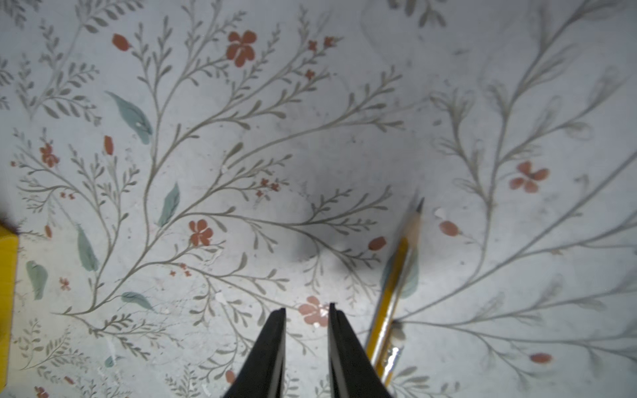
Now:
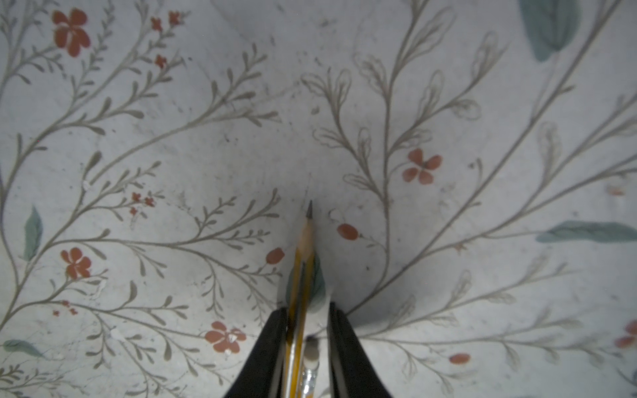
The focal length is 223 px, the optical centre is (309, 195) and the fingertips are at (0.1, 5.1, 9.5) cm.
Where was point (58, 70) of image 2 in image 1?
[223, 76]
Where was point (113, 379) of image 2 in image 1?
[208, 337]
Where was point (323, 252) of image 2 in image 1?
[422, 244]
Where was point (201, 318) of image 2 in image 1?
[298, 291]
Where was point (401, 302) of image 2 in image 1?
[490, 297]
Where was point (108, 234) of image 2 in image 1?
[233, 211]
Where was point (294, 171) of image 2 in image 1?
[408, 172]
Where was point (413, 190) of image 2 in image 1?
[517, 197]
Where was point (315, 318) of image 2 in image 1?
[404, 303]
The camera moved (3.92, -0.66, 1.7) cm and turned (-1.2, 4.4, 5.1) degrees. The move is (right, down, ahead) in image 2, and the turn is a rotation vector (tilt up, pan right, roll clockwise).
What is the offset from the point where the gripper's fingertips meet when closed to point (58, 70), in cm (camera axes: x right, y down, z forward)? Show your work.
Match in image 1: (223, 76)
Lens distortion: small
Corrected for the turn = (223, 76) rotated by (1.2, -4.4, -5.1) degrees = (190, 75)
Disparity in x = 190 - 58 = 132 px
Pixels from centre = 190 - 309 = -119 px
Depth = (focal length × move right - pixels from centre × move ahead) / disparity = (223 × 3.92 - (-119) × 1.7) / 132 = (874.16 - (-202.3)) / 132 = 1076.46 / 132 = 8.2 cm
Right of the camera ≈ -9.2 cm
Down from the camera ≈ -4.3 cm
From the fingertips = (right, down, depth) - fingertips = (-9.2, -4.3, 8.2) - (0.1, 5.1, 9.5) = (-9.3, -9.4, -1.3) cm
If I closed now, would that point be between the fingertips? no
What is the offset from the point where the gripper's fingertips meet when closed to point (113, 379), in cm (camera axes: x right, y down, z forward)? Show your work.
Match in image 1: (208, 337)
Lens distortion: small
Corrected for the turn = (208, 337) rotated by (1.2, -4.4, -5.1) degrees = (202, 345)
Disparity in x = 202 - 113 = 89 px
Pixels from centre = 202 - 309 = -107 px
Depth = (focal length × move right - pixels from centre × move ahead) / disparity = (223 × 3.92 - (-107) × 1.7) / 89 = (874.16 - (-181.9)) / 89 = 1056.06 / 89 = 11.9 cm
Right of the camera ≈ -10.4 cm
Down from the camera ≈ 9.2 cm
From the fingertips = (right, down, depth) - fingertips = (-10.4, 9.2, 11.9) - (0.1, 5.1, 9.5) = (-10.5, 4.1, 2.4) cm
If I closed now, would that point be between the fingertips? no
